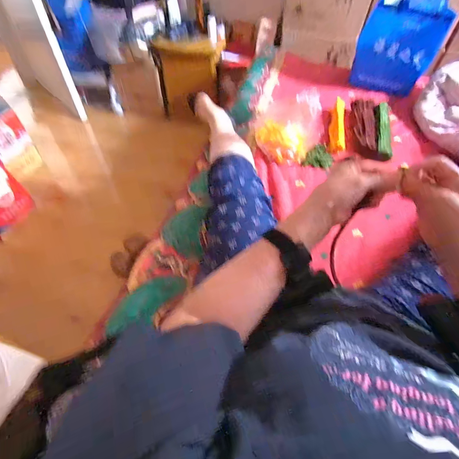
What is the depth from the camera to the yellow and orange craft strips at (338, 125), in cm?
95.9
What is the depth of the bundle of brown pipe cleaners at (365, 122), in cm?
93.6
